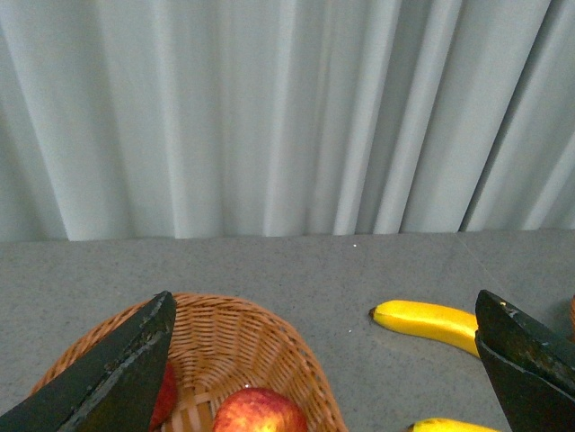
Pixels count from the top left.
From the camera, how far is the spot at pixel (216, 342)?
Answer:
Its depth is about 37.5 centimeters.
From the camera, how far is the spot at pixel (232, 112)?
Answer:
The camera is 50.4 centimeters from the spot at pixel (232, 112).
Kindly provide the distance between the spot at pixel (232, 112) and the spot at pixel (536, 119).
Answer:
Estimated: 48.0 centimeters.
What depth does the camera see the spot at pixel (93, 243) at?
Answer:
That's 54.4 centimeters.
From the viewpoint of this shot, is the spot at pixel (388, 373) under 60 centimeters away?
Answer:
Yes.
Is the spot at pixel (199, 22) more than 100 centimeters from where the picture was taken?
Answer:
No.
